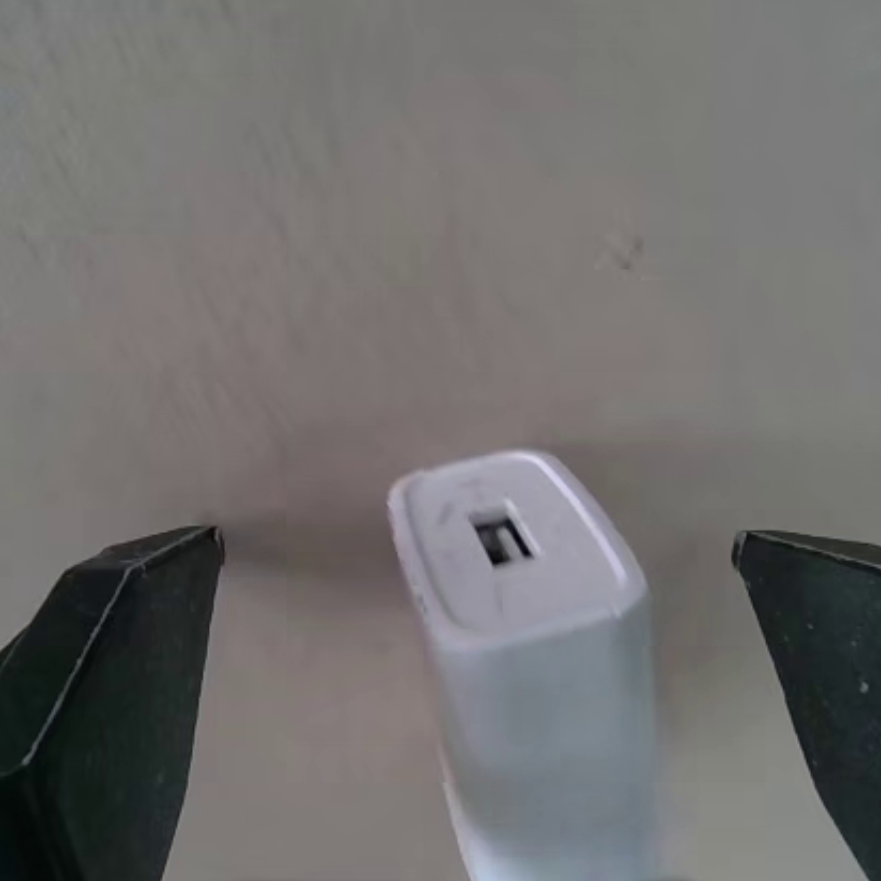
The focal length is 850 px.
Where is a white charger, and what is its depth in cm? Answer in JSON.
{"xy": [522, 616], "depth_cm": 8.2}
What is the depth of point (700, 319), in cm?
10.7
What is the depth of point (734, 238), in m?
0.104
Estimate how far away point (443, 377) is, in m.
0.104
